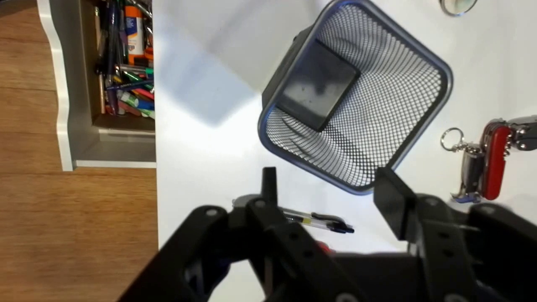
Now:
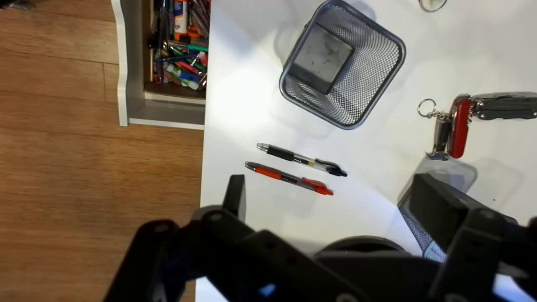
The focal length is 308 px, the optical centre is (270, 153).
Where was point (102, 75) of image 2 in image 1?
[55, 105]
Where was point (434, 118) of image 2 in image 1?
[461, 152]
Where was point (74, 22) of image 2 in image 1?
[18, 47]
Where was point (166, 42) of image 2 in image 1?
[118, 67]
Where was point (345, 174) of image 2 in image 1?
[352, 230]
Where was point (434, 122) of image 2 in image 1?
[461, 156]
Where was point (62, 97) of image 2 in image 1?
[8, 132]
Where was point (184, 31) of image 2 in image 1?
[140, 52]
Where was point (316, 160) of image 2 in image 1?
[313, 215]
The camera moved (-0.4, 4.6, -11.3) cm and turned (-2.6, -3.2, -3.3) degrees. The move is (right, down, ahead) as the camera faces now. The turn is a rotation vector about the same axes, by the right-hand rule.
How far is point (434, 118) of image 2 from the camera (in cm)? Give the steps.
Match in image 1: (461, 152)
Lens distortion: small
Without the rotation = (461, 152) rotated by (2.6, 3.2, 3.3) degrees = (486, 150)
Disparity in x = 486 - 434 = 52 px
Pixels from centre = 486 - 270 = 216 px
Depth = (focal length * move right - pixels from centre * move ahead) / disparity = (308 * (-0.4) - 216 * (-11.3)) / 52 = (-123.2 - (-2440.8)) / 52 = 2317.6 / 52 = 44.6 cm
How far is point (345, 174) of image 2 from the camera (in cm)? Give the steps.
Match in image 1: (352, 230)
Lens distortion: small
Without the rotation = (352, 230) rotated by (2.6, 3.2, 3.3) degrees = (365, 222)
Disparity in y = 222 - 174 = 48 px
Pixels from centre = 222 - 153 = 69 px
Depth = (focal length * move down - pixels from centre * move ahead) / disparity = (308 * 4.6 - 69 * (-11.3)) / 48 = (1416.8 - (-779.7)) / 48 = 2196.5 / 48 = 45.8 cm
